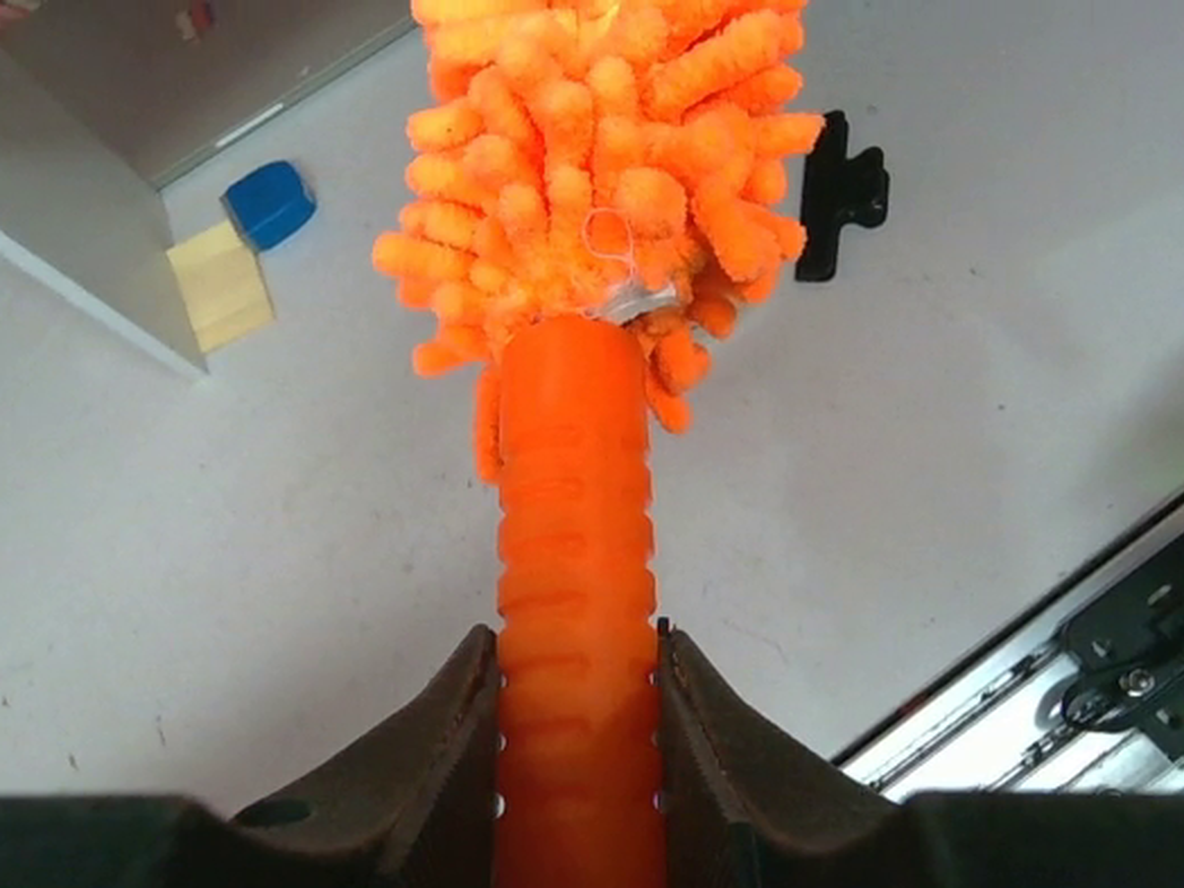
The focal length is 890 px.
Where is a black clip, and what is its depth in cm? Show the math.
Pixel: (848, 190)
Edges: (803, 195), (887, 201)
Span in the image = √((887 − 803)² + (201 − 195)²) = 84 px
True span ≈ 4.3 cm
Distance = focal length × true span ÷ span in the image = 890 × 4.3 ÷ 84 = 45.6 cm
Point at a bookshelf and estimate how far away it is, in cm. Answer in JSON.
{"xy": [44, 136], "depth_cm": 46.8}
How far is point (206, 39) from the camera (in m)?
0.593
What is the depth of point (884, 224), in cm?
45.9
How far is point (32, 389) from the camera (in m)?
0.563
